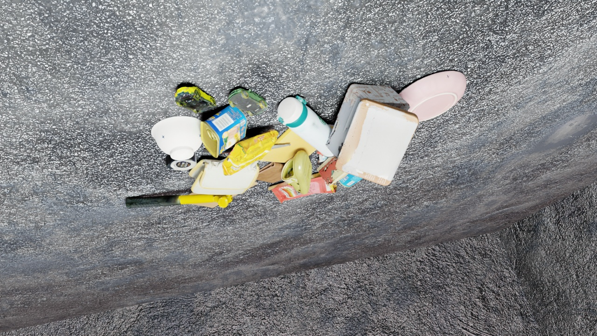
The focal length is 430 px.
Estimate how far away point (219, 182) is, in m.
1.083
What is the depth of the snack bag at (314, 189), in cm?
139.3
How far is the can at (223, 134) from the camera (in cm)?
91.5
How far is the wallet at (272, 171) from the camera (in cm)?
127.5
